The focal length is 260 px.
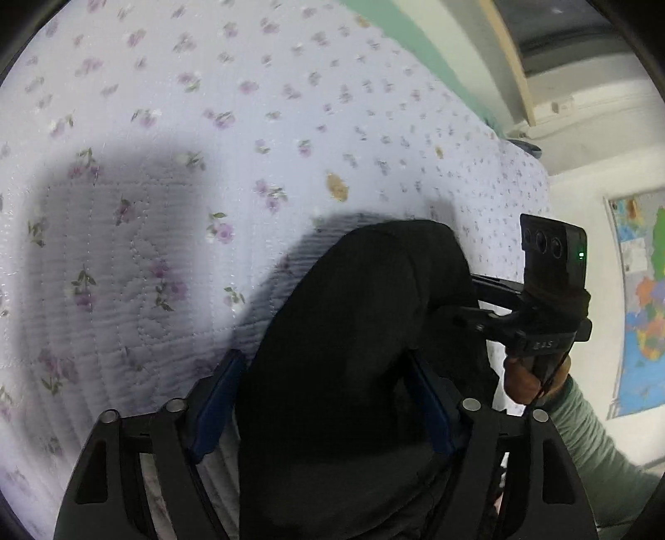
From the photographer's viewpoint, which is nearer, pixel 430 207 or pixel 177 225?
pixel 177 225

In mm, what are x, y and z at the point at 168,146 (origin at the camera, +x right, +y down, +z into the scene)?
(-67, -58, 82)

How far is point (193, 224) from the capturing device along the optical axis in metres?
0.092

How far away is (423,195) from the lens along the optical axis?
22.1cm

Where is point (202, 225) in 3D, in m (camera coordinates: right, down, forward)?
(-0.051, -0.024, 0.094)

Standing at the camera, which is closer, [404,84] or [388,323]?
[388,323]

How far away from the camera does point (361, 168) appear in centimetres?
16.5

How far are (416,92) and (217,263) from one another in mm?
308

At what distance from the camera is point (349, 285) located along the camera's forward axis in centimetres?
11.3

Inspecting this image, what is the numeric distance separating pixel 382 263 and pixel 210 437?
0.102 meters

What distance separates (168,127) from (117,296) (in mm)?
74

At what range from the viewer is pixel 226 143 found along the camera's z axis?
0.101 m

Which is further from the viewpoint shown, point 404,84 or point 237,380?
point 404,84

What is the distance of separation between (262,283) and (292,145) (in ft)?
0.259

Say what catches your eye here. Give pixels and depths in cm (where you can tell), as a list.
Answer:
- black garment (353,332): 10.4 cm
- coloured map (640,299)

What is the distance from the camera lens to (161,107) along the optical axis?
7.7 cm

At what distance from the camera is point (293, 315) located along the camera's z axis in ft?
0.364

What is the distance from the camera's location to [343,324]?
4.15 inches
